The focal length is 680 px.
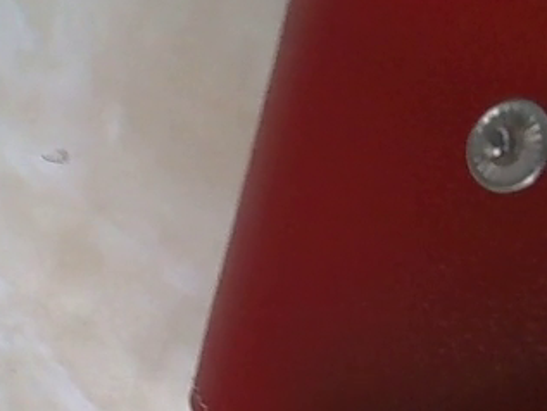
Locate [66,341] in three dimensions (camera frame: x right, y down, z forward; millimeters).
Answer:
(-48, 31, 152)

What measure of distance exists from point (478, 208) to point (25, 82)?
0.115 m

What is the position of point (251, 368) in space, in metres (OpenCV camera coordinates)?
(-0.003, 0.023, 0.093)

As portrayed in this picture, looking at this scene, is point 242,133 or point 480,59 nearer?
point 480,59

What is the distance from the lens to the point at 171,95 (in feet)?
0.448

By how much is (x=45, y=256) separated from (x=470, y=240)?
0.354 ft

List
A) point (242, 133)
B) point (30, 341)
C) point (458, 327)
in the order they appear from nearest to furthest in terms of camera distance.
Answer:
point (458, 327), point (242, 133), point (30, 341)

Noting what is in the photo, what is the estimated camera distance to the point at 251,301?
0.308 feet

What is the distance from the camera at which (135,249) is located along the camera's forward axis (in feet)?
0.464

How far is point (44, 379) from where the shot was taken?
0.510ft

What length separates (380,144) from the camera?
82mm

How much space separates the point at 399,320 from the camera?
0.262ft

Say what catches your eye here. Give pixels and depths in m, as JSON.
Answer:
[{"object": "card holder", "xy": [513, 246], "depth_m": 0.073}]

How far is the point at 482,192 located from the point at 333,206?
0.061ft

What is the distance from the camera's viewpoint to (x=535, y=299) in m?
0.072

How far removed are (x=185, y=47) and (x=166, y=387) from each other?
6.9cm

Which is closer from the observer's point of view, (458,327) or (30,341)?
(458,327)

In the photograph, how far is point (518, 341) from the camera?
7.2 centimetres
